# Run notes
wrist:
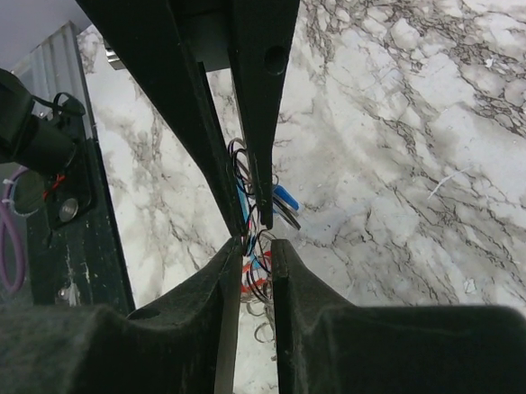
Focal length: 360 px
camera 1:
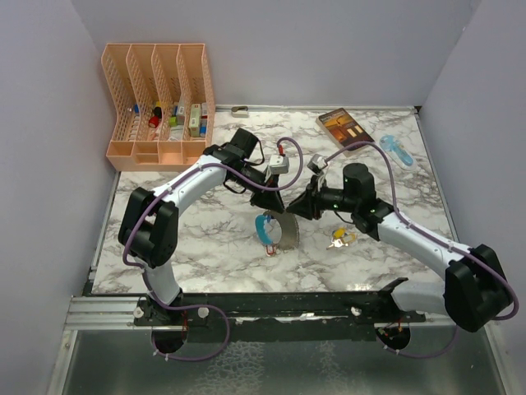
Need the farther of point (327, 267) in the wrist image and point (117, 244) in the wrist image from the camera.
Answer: Point (117, 244) in the wrist image
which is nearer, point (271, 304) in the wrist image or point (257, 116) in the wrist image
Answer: Point (257, 116) in the wrist image
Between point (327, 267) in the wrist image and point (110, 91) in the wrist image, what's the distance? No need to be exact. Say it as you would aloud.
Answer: Sixteen inches
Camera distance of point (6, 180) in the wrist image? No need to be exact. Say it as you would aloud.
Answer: Twenty inches
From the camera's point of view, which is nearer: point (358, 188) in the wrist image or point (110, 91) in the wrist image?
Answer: Point (358, 188) in the wrist image
